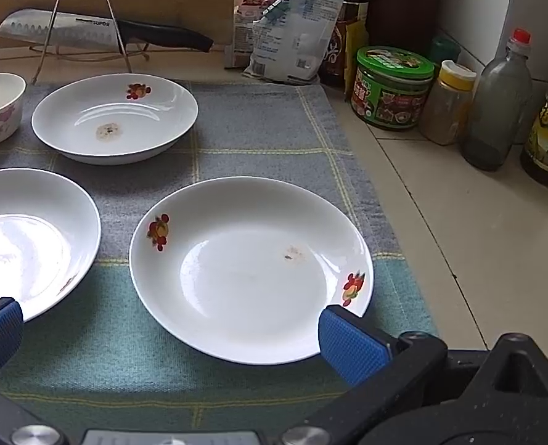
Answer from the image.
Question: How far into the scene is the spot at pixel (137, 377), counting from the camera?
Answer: Roughly 10.9 inches from the viewpoint.

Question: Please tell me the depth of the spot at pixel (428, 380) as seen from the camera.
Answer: Maybe 3.3 inches.

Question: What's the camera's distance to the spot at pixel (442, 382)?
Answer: Around 3.5 inches.

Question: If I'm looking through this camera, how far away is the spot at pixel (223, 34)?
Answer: 22.4 inches.

